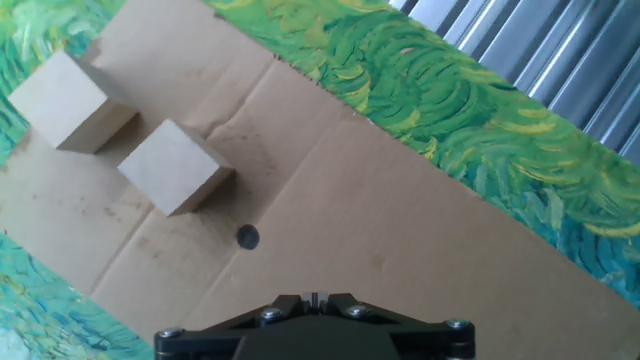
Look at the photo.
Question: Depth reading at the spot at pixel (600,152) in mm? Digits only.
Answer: 426

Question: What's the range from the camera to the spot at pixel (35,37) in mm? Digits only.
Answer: 440

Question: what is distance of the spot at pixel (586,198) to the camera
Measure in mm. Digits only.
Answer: 423

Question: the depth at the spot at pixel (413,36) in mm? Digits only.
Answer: 434

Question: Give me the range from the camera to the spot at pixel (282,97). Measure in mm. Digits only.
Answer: 428

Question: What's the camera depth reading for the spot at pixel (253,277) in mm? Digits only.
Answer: 420

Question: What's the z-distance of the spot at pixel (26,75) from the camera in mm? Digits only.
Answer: 438

